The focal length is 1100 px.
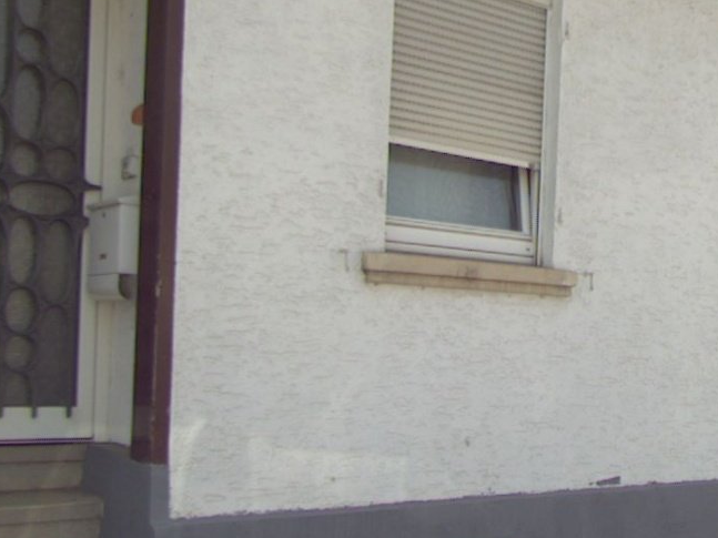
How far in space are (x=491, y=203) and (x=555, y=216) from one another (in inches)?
14.1

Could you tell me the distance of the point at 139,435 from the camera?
14.8 ft

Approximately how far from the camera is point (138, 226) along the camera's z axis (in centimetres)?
461

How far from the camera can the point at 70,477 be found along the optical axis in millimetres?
4877

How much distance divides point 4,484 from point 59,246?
3.26ft

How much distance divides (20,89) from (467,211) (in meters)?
2.16

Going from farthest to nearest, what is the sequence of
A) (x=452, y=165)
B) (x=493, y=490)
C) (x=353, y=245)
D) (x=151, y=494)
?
(x=452, y=165) → (x=493, y=490) → (x=353, y=245) → (x=151, y=494)

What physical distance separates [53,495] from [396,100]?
88.0 inches

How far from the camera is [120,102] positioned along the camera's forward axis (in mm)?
4998

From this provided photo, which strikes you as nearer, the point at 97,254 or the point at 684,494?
the point at 97,254

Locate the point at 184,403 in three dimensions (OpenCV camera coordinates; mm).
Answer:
(-676, 509, 4386)

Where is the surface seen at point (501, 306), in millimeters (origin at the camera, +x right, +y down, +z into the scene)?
(689, 175, 5281)

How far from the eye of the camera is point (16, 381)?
4736 mm

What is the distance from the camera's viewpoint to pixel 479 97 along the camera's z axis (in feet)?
17.5

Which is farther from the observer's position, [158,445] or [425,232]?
[425,232]

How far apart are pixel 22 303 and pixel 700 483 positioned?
3642 mm

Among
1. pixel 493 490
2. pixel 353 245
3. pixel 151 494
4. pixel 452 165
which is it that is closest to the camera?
pixel 151 494

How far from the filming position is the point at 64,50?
16.5ft

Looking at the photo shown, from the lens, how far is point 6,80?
477cm

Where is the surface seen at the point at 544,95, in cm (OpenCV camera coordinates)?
(94, -84, 555)

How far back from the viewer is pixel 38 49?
4931mm

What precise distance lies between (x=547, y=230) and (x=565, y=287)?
30 centimetres

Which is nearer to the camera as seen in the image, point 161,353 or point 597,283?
point 161,353
